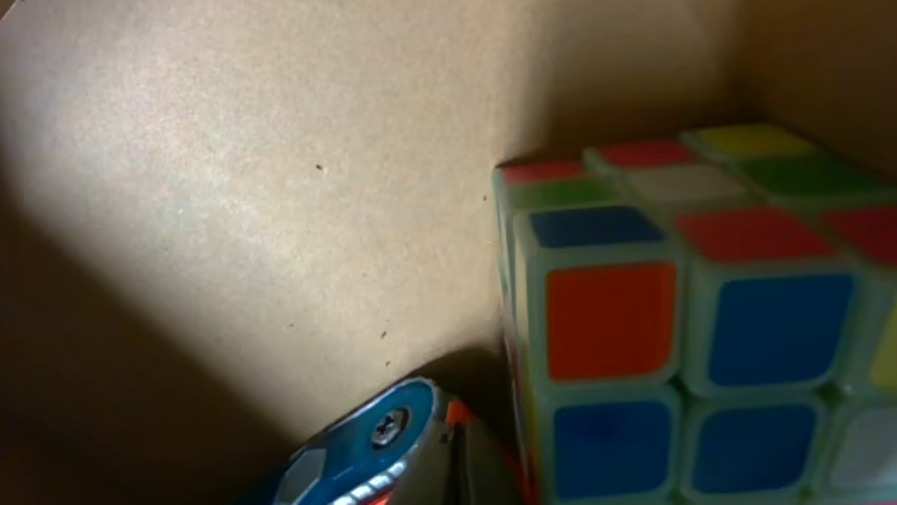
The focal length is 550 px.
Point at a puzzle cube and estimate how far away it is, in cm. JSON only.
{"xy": [770, 272], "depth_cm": 6.4}
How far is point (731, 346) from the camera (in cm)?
6.9
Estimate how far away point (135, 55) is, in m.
0.105
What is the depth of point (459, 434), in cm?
8.8
